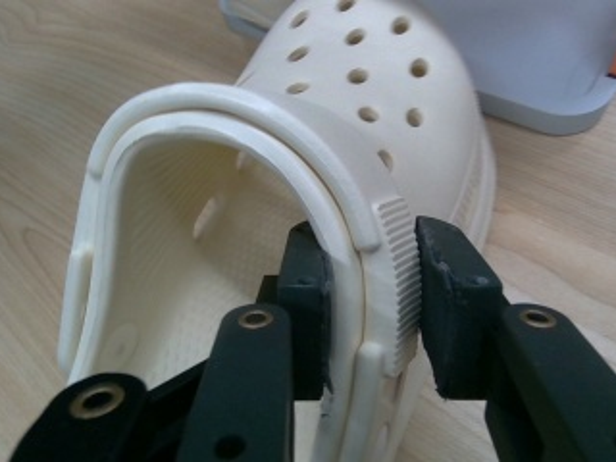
More than 80 millimeters between the camera and point <139, 293>?
[A] No
[B] Yes
B
I want to know how far point <462, 151> is from the camera.
[A] 136 millimeters
[B] 60 millimeters
[C] 90 millimeters
[D] 40 millimeters
A
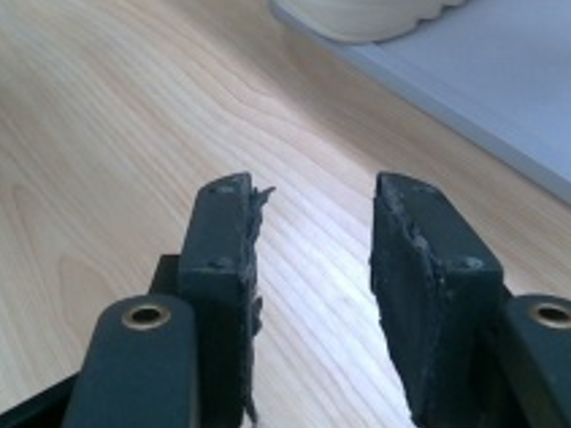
More than 500 millimeters between the camera and point <393, 50>?
[A] No
[B] Yes
A
I want to know how far point <161, 358> is from the camera.
[A] 254 millimeters
[B] 128 millimeters
[C] 64 millimeters
C
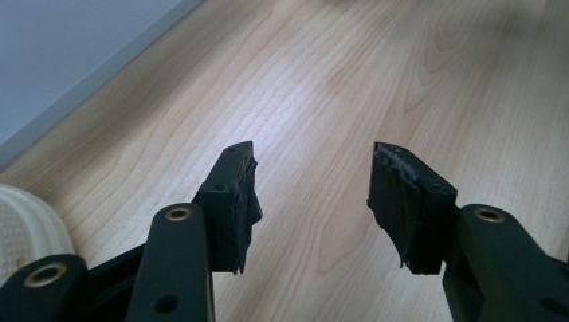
More than 42 millimeters between the camera and point <471, 262>?
[A] No
[B] Yes
B
I want to know how far point <136, 132> is from the camera.
[A] 83 millimeters
[B] 366 millimeters
[C] 174 millimeters
C
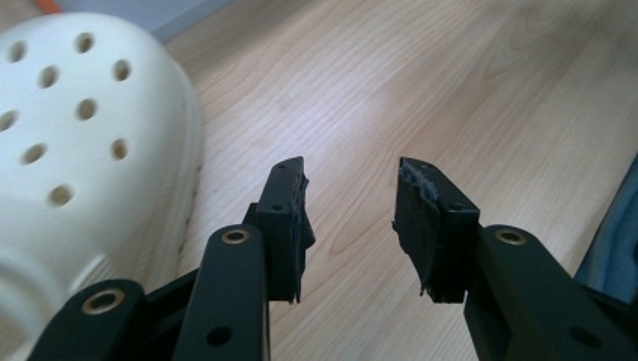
More than 120 millimeters between the camera and point <515, 239>?
[A] No
[B] Yes
A
I want to know how far point <467, 289> is from the camera.
[A] 169 millimeters
[B] 38 millimeters
[C] 80 millimeters
C
